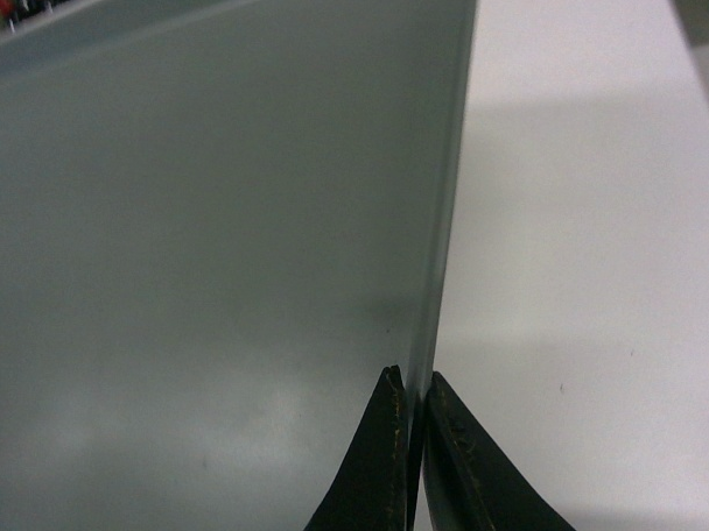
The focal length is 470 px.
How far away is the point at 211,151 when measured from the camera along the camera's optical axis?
6.48 inches

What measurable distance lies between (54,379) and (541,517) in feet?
0.511

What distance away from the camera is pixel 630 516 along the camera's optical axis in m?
0.194

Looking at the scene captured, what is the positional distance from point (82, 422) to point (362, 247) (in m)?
0.103

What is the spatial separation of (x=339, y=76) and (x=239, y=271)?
0.072m

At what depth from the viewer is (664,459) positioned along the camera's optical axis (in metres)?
0.198

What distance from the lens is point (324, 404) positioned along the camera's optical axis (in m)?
0.115

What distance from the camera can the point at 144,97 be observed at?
194 mm

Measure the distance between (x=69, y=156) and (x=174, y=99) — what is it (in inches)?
2.20

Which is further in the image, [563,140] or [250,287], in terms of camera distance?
[563,140]

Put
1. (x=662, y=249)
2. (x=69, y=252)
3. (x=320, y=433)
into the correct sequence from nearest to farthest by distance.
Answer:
(x=320, y=433), (x=69, y=252), (x=662, y=249)

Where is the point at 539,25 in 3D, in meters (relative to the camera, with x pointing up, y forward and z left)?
(0.169, 0.331, -0.130)

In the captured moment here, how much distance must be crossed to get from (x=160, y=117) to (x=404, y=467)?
166 mm

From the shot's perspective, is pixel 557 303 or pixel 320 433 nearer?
pixel 320 433

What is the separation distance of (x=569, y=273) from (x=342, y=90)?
0.165m

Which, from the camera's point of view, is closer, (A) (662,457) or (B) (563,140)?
(A) (662,457)

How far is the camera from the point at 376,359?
114 mm

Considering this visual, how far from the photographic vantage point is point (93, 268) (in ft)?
0.544

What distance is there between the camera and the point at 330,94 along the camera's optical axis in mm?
153

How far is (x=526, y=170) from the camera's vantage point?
285 mm

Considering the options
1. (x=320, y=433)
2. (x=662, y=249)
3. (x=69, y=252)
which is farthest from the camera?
(x=662, y=249)

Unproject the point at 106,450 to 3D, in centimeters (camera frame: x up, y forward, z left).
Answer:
(-5.4, 13.6, 7.2)

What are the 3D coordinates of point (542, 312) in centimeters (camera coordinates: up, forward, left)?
(-2.5, 24.5, -9.9)
